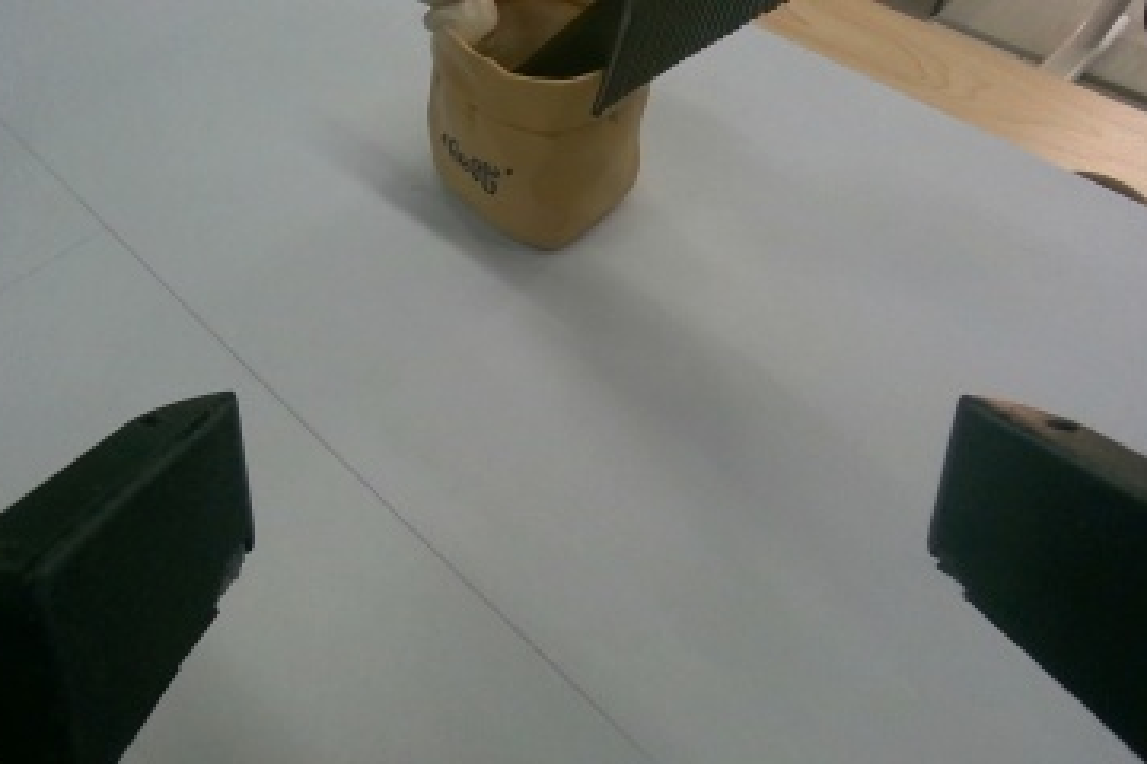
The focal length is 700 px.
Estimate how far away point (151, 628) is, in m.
0.07
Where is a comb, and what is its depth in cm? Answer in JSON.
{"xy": [632, 39], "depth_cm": 18.1}
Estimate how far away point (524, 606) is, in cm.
20.5
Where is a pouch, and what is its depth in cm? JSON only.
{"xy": [536, 160], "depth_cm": 23.6}
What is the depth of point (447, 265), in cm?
27.3
